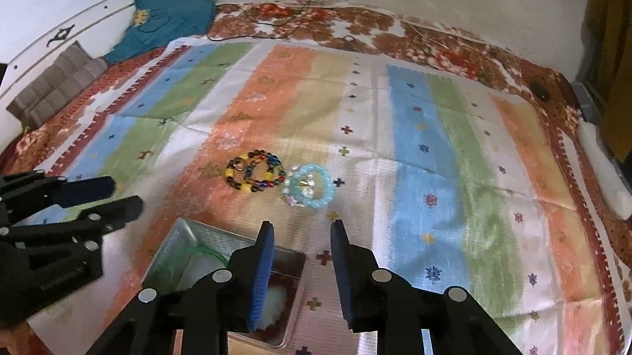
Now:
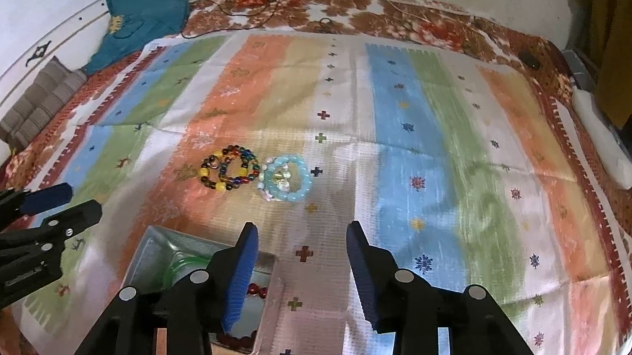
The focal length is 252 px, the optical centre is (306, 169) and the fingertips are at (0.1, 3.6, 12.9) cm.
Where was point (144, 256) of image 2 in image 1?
[169, 248]
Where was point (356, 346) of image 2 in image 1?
[370, 345]
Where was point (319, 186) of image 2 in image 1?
[341, 196]
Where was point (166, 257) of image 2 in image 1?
[188, 251]
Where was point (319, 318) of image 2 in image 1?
[336, 318]
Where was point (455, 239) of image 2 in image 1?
[462, 254]
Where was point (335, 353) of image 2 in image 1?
[350, 351]
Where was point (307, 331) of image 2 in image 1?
[324, 330]
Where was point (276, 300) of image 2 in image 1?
[296, 299]
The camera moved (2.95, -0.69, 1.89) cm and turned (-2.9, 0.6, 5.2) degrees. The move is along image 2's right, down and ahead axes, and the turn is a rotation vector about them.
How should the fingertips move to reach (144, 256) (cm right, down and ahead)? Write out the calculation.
In image 1: (169, 248)
Lens distortion: too large to triangulate
Depth by eye ≈ 20.4 cm
Right of the camera ≈ -16.3 cm
Down from the camera ≈ 8.8 cm
From the fingertips = (right, down, depth) - fingertips = (-16.3, 8.8, 20.4) - (0.1, 3.6, 12.9) = (-16.4, 5.2, 7.5) cm
Between the fingers? no
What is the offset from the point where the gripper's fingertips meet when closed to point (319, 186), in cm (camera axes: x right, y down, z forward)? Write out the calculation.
In image 1: (341, 196)
Lens distortion: small
Without the rotation = (341, 196) rotated by (2.9, -0.6, -5.2) degrees = (340, 180)
Parallax in x = 340 - 319 = 21 px
Pixels from centre = 340 - 306 = 34 px
Depth = (focal length * move right - pixels from centre * move ahead) / parallax = (252 * 2.95 - 34 * 1.89) / 21 = (743.4 - 64.26) / 21 = 679.14 / 21 = 32.3 cm
Right of the camera = (x - centre x) * depth / focal length = (319 - 306) * 32.3 / 252 = 1.7 cm
Down from the camera = (y - centre y) * depth / focal length = (186 - 169) * 32.3 / 252 = 2.2 cm
From the fingertips = (right, down, depth) - fingertips = (1.7, 2.2, 32.3) - (0.1, 3.6, 12.9) = (1.6, -1.4, 19.4) cm
Between the fingers? no
